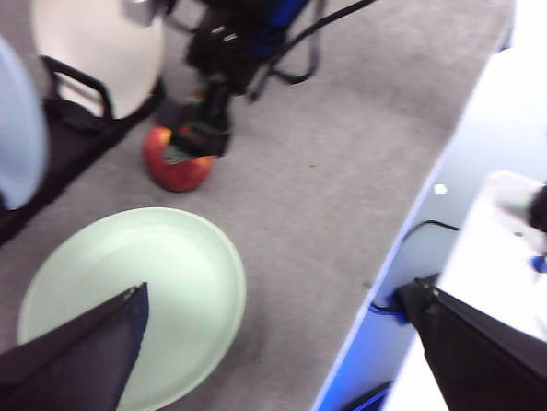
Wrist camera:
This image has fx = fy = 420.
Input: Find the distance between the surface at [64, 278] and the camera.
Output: 17.0 inches.
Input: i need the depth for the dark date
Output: Not found.
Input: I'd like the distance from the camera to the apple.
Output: 18.1 inches.
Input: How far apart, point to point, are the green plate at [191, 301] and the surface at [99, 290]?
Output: 3.8 inches.
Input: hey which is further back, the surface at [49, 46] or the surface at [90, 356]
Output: The surface at [49, 46].
